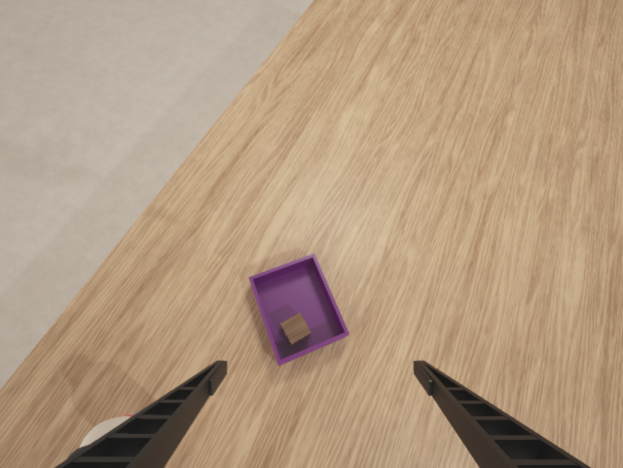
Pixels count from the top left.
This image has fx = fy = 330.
depth difference (pixel (x=605, y=65) farther than pixel (x=398, y=294)) ... 0.24 m
the cube at pixel (x=295, y=329) observed depth ... 0.43 m
sensor-to-pixel (x=132, y=232) distance ... 0.51 m
the tray at pixel (x=294, y=297) depth (from camera) ... 0.48 m
depth of pixel (x=301, y=221) ... 0.53 m
pixel (x=614, y=65) z distance from camera ... 0.73 m
